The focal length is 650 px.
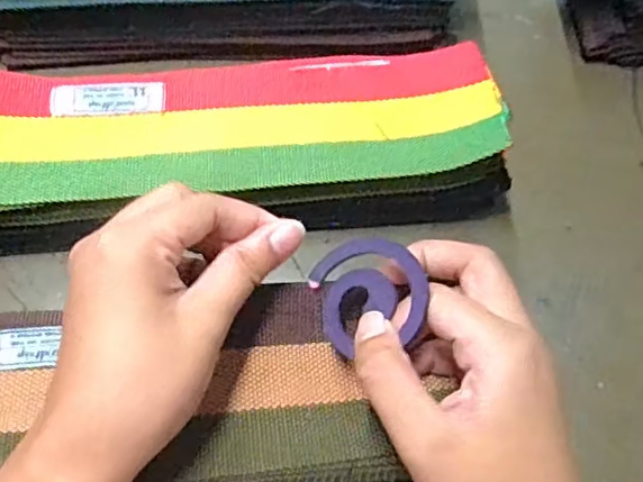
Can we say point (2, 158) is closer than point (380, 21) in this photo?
Yes

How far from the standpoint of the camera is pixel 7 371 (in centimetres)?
27.1

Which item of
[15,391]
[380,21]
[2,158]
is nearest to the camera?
[15,391]

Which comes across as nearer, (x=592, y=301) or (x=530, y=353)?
(x=530, y=353)

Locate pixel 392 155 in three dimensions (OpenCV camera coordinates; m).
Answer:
(0.037, -0.044, 0.341)

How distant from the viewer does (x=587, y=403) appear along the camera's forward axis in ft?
1.104

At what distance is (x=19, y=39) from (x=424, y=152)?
0.263 meters

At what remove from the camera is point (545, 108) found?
0.421m

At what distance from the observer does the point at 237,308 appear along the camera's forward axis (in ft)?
0.811

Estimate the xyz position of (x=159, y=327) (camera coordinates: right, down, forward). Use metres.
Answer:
(-0.057, 0.030, 0.222)

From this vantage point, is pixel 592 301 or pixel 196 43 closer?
pixel 592 301

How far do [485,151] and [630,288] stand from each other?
119 millimetres

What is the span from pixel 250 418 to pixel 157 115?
179mm

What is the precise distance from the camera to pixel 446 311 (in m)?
0.247

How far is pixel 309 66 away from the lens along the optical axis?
37.5 centimetres

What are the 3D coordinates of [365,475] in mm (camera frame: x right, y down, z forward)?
(18, 96, 261)

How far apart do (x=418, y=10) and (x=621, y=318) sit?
0.219 m

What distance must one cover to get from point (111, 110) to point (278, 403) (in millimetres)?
191

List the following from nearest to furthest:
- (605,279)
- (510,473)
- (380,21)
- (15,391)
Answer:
(510,473) < (15,391) < (605,279) < (380,21)

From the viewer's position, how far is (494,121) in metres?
0.341

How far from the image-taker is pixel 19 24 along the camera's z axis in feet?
1.313

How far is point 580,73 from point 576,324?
0.575ft

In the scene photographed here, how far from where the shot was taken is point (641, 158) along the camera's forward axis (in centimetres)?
40.9
